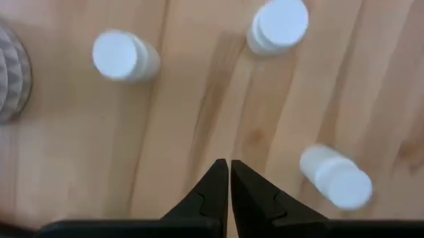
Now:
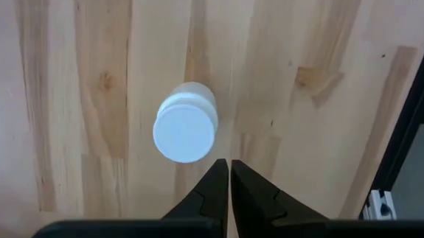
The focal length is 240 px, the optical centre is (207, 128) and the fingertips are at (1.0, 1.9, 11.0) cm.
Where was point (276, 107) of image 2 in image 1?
[379, 170]
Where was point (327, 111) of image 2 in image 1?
[420, 178]
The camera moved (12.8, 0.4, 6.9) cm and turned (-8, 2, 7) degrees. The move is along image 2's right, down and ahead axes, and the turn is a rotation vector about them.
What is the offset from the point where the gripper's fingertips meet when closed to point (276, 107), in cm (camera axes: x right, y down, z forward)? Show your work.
Match in image 1: (379, 170)
Lens distortion: small
Corrected for the turn = (379, 170) rotated by (8, -2, -7) degrees = (367, 116)
Disparity in x = 367 - 276 = 91 px
Pixels from centre = 367 - 207 = 160 px
Depth = (focal length · move right - pixels from centre · move ahead) / disparity = (240 · 12.8 - 160 · 6.9) / 91 = (3072 - 1104) / 91 = 1968 / 91 = 21.6 cm
Right of the camera = (x - centre x) · depth / focal length = (276 - 207) · 21.6 / 240 = 6.2 cm
Down from the camera = (y - centre y) · depth / focal length = (107 - 128) · 21.6 / 240 = -1.9 cm
From the fingertips = (right, down, depth) - fingertips = (6.2, -1.9, 21.6) - (1.0, 1.9, 11.0) = (5.2, -3.8, 10.6) cm
Would closing now pinch that exact spot? no
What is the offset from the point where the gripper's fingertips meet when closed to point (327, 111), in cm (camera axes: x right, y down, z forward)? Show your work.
Match in image 1: (420, 178)
Lens distortion: small
Corrected for the turn = (420, 178) rotated by (8, -2, -7) degrees = (405, 118)
Disparity in x = 405 - 327 = 78 px
Pixels from centre = 405 - 207 = 198 px
Depth = (focal length · move right - pixels from centre · move ahead) / disparity = (240 · 12.8 - 198 · 6.9) / 78 = (3072 - 1366.2) / 78 = 1705.8 / 78 = 21.9 cm
Right of the camera = (x - centre x) · depth / focal length = (327 - 207) · 21.9 / 240 = 10.9 cm
Down from the camera = (y - centre y) · depth / focal length = (111 - 128) · 21.9 / 240 = -1.6 cm
From the fingertips = (right, down, depth) - fingertips = (10.9, -1.6, 21.9) - (1.0, 1.9, 11.0) = (9.9, -3.5, 10.9) cm
Would closing now pinch that exact spot? no
